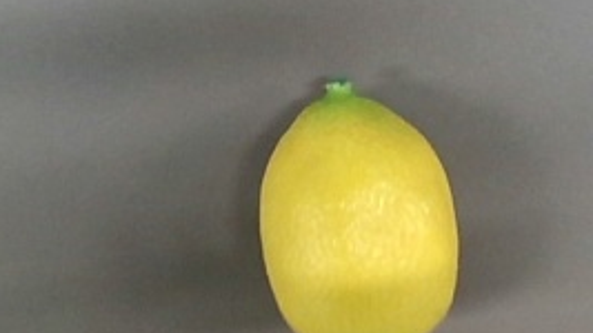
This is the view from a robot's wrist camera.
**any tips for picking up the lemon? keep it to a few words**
grip gently around its middle

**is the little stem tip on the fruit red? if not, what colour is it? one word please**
green

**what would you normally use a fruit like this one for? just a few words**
flavouring food and drinks

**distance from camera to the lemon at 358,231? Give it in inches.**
Around 10.0 inches.

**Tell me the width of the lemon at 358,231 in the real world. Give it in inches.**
The lemon at 358,231: about 2.9 inches.

